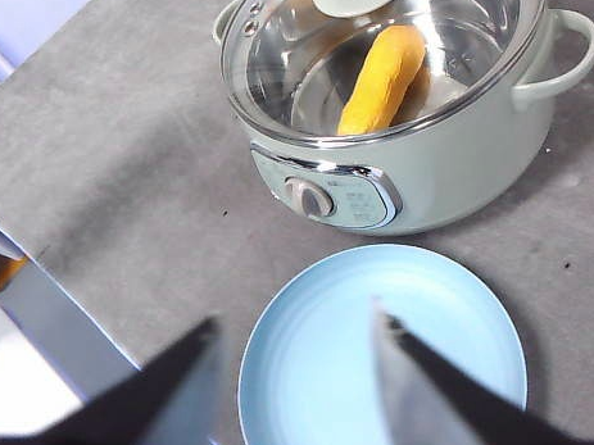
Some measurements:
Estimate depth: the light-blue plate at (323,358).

439 mm

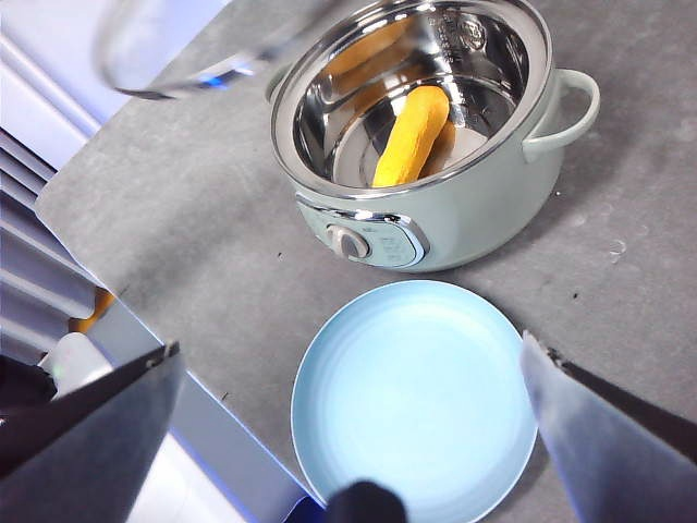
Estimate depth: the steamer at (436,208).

360 mm

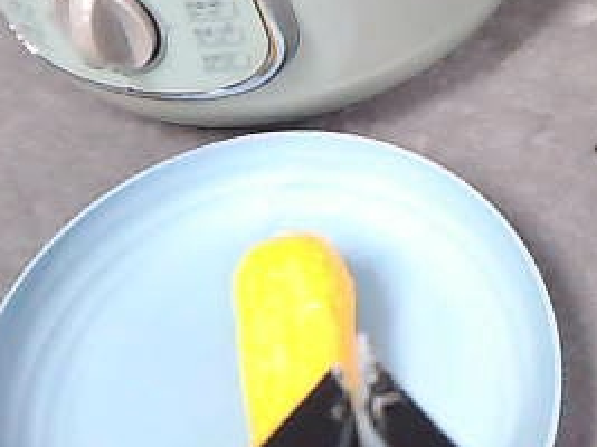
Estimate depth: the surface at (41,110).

464 mm

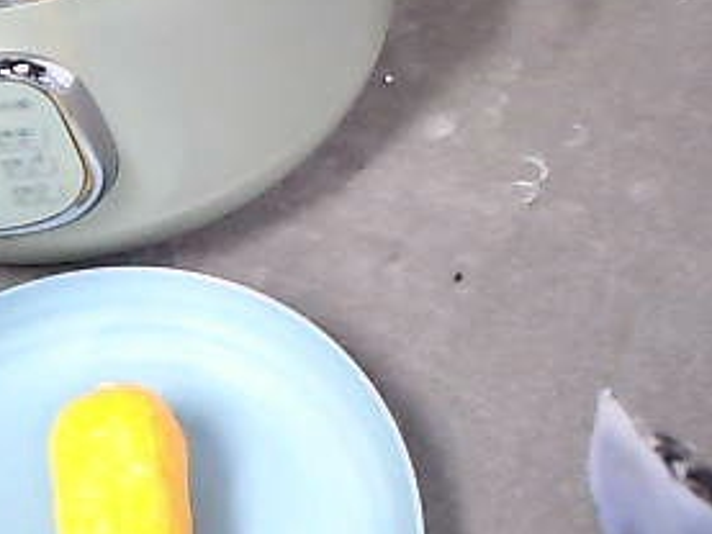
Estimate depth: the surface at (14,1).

316 mm

